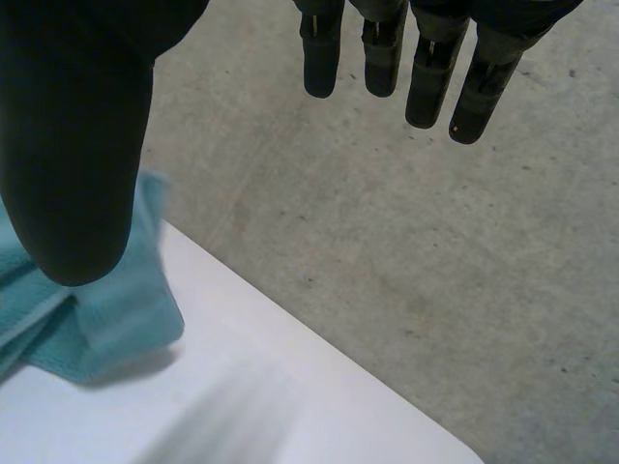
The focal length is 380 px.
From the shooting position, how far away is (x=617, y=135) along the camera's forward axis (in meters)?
0.573

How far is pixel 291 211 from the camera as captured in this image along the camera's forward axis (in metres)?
0.719

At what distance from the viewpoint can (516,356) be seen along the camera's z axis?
0.643 m

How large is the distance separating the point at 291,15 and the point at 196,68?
8.16 inches

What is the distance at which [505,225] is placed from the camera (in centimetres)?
62.7

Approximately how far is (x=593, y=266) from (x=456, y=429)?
36.4 cm

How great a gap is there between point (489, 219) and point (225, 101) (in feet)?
1.718

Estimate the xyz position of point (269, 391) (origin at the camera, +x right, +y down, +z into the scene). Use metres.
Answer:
(-0.053, 0.237, 0.550)

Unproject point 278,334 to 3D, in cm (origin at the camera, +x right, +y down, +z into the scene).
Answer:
(-4.9, 18.5, 66.3)

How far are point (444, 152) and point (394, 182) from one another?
9.6 centimetres

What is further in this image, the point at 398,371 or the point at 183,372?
the point at 398,371

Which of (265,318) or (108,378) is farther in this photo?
(265,318)

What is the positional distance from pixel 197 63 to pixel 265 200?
0.980 feet

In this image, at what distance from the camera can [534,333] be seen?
632 mm

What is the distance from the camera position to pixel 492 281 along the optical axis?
64.1cm

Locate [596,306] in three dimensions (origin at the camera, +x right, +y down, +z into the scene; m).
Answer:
(0.465, 0.125, 0.604)

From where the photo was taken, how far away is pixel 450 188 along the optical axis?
643 millimetres

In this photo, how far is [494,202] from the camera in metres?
0.627

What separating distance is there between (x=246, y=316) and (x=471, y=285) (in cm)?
39.0

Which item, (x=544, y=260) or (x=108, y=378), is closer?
(x=108, y=378)

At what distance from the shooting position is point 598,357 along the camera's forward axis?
611 mm
